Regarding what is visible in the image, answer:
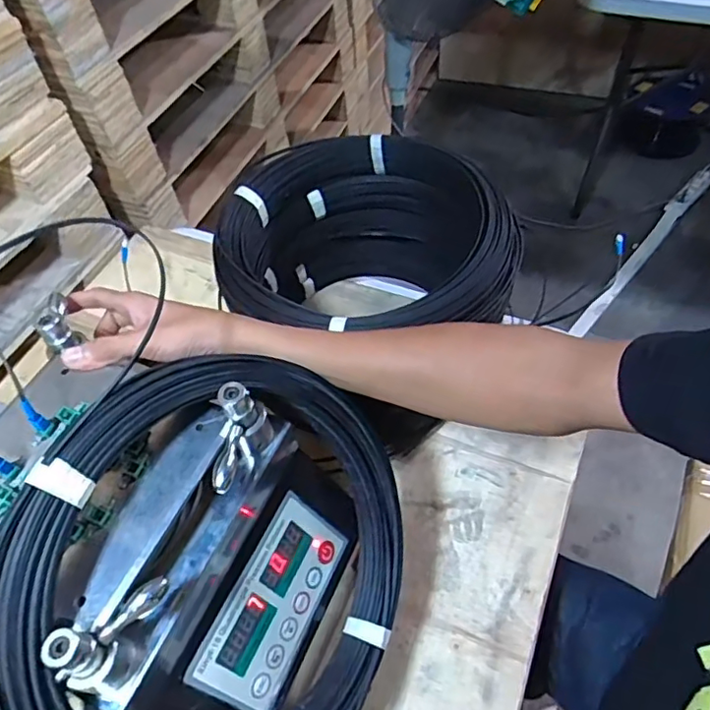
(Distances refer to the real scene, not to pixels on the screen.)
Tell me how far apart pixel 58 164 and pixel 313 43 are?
3.111ft

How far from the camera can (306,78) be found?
5.452 ft

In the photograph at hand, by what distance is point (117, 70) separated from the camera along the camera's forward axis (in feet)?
3.126

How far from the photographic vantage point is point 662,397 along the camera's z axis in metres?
0.357

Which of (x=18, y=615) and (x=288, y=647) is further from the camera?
(x=288, y=647)

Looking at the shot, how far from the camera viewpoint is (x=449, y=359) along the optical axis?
43.3 cm

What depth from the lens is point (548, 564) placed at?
0.606 meters

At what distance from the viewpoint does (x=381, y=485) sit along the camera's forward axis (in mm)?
509

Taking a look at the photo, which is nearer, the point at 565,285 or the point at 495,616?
the point at 495,616

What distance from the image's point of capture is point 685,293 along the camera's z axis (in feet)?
6.132

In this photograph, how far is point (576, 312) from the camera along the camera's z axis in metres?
1.820

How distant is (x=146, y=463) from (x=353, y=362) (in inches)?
6.63

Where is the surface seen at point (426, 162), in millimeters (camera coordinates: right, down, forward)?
(84, -226, 673)

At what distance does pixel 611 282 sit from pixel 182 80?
141.9 centimetres

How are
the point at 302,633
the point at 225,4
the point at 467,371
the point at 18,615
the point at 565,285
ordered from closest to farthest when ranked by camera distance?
the point at 18,615 → the point at 467,371 → the point at 302,633 → the point at 225,4 → the point at 565,285

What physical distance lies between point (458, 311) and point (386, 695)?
371mm

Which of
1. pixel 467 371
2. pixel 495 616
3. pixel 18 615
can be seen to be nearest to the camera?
pixel 18 615

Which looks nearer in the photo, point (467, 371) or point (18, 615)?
point (18, 615)

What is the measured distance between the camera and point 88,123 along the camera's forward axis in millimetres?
966

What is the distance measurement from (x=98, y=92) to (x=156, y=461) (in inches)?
30.91

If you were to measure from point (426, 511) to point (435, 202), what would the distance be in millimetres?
373

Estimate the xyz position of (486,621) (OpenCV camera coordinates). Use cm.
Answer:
(13.2, 26.8, 57.8)

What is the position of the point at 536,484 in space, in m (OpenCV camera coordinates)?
(0.208, 0.148, 0.657)
